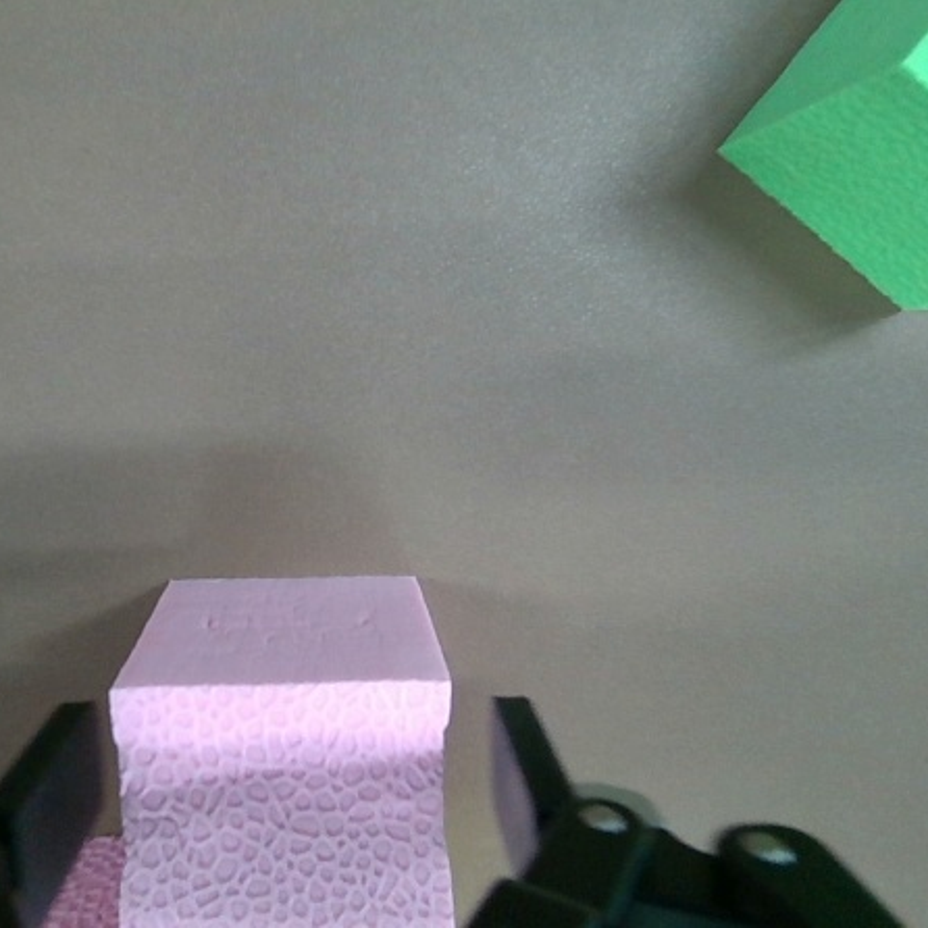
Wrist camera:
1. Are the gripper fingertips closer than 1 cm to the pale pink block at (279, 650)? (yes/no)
No
